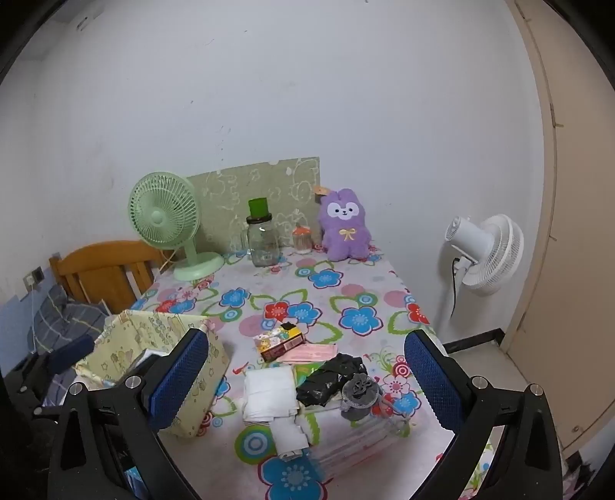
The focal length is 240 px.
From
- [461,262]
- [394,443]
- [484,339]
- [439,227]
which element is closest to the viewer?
[394,443]

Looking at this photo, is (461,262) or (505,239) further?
(461,262)

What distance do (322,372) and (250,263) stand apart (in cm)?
48.5

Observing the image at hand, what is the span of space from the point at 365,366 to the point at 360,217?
45.6 cm

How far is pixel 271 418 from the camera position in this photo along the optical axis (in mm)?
237

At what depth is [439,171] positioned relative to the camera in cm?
67.6

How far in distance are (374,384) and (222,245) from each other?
2.271 feet

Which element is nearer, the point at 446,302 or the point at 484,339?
the point at 446,302

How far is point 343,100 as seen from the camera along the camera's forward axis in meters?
0.587

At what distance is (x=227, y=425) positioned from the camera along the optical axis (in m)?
0.243

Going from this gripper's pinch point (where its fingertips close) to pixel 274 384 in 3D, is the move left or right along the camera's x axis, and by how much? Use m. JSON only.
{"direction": "left", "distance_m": 0.042}

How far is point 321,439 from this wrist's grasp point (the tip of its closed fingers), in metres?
0.194

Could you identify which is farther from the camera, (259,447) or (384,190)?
(384,190)

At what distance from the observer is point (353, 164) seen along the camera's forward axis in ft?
2.221

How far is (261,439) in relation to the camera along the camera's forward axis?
0.226 metres

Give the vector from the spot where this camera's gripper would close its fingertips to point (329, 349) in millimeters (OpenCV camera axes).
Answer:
(37, 96, 223)

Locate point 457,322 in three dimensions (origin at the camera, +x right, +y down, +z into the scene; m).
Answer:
(0.749, 0.292, 0.972)

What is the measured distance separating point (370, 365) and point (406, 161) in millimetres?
639

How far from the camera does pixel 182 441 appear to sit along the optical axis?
21.1 cm

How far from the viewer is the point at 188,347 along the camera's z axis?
86 mm

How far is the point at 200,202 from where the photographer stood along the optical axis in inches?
28.33

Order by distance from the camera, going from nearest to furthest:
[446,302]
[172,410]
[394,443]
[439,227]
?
[172,410], [394,443], [439,227], [446,302]

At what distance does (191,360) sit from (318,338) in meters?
0.319

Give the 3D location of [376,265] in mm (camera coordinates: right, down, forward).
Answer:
(186, 5, 602)

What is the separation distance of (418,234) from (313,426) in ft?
2.389

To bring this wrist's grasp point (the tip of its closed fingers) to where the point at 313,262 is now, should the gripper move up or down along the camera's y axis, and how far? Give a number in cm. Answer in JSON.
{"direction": "up", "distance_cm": 4.1}

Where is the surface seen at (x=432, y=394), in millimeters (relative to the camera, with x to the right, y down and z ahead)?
(50, 51, 73)
